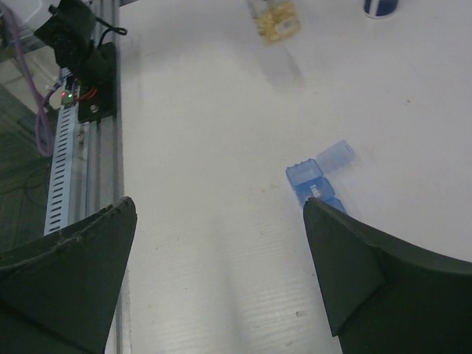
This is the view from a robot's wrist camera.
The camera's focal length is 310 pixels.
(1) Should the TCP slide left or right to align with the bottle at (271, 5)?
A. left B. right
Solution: B
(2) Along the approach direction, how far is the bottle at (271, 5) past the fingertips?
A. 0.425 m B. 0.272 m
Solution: B
